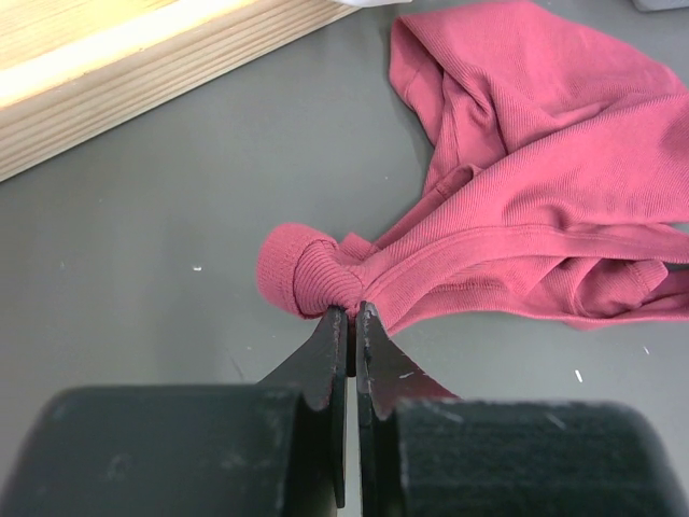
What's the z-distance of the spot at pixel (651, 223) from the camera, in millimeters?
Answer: about 283 mm
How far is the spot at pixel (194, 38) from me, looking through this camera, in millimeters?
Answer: about 222 mm
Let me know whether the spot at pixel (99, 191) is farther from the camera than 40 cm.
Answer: no
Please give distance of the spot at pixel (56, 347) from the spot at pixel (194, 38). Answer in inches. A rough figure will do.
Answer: about 7 in
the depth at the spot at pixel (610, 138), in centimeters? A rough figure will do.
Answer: about 27 cm
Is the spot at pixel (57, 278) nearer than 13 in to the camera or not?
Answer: yes
